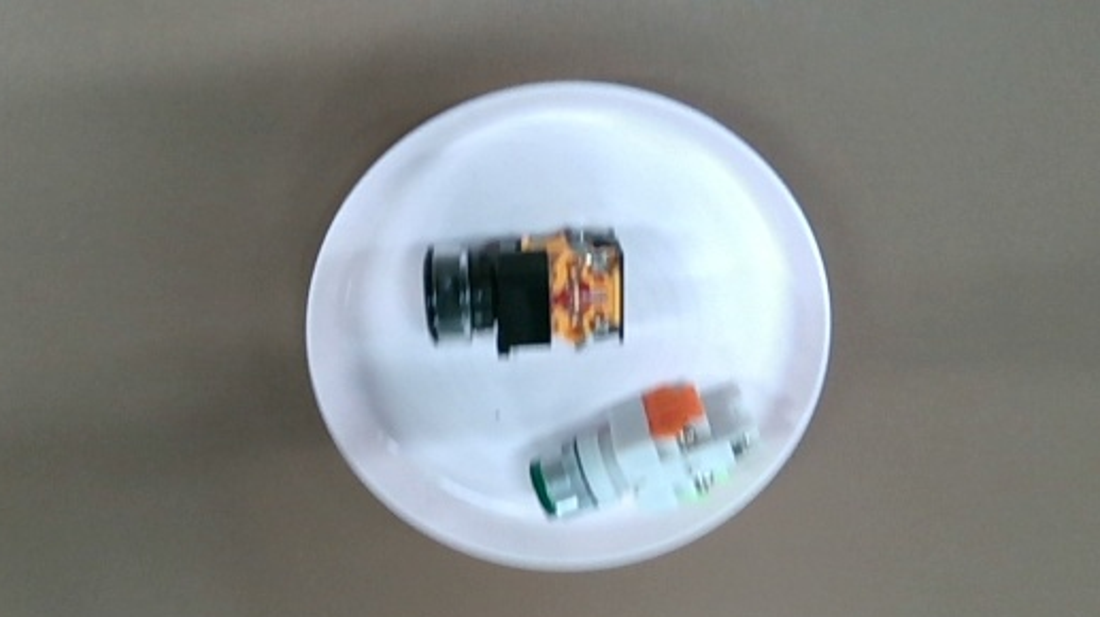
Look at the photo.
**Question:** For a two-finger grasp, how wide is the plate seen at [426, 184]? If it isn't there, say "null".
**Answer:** The plate seen at [426, 184]: about 7.3 inches.

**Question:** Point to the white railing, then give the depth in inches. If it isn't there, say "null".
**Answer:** null

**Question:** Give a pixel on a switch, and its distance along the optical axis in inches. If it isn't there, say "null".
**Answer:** [524, 290], 10.7 inches

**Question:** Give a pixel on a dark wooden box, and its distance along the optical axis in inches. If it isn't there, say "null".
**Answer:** null

